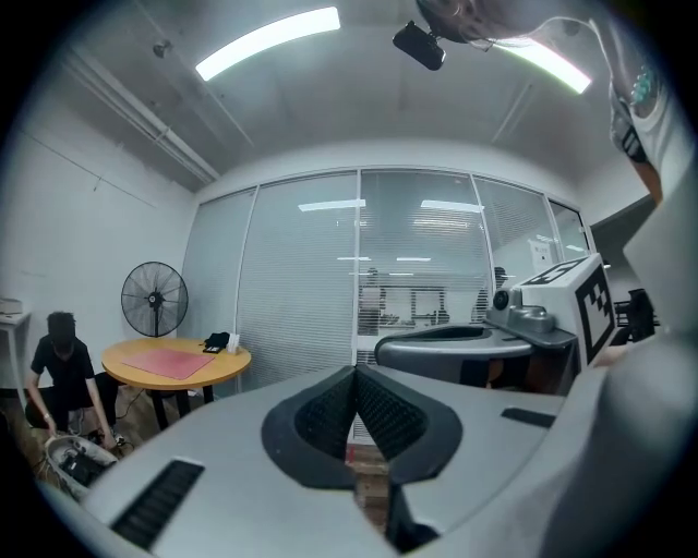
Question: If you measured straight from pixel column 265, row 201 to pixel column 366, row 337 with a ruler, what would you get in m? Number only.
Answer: 1.62

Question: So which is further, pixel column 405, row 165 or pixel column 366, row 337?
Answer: pixel column 405, row 165

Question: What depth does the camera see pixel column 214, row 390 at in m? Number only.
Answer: 1.22

